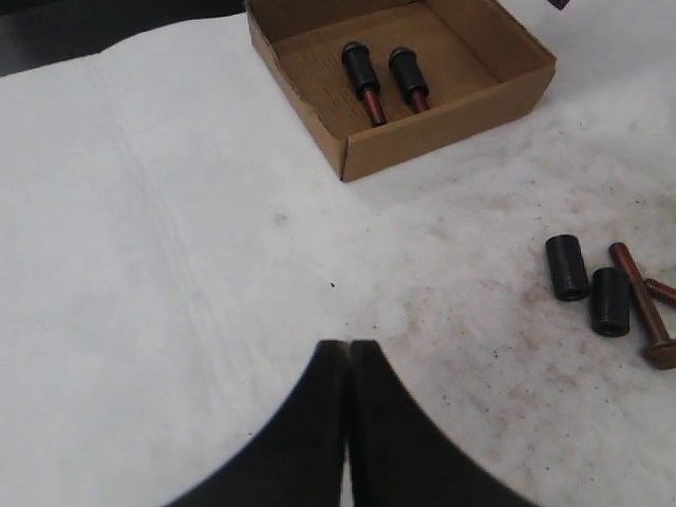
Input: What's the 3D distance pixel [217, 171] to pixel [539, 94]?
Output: 221 mm
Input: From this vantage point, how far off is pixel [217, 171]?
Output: 328 mm
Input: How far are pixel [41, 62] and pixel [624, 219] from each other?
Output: 406 mm
